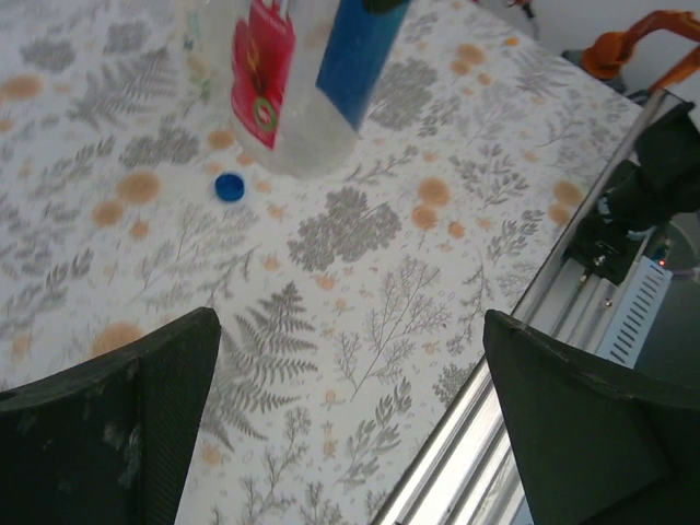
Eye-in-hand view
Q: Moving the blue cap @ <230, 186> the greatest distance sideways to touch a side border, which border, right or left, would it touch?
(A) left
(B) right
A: (B) right
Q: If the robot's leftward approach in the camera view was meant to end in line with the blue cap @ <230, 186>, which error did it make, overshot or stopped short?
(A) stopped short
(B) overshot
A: (A) stopped short
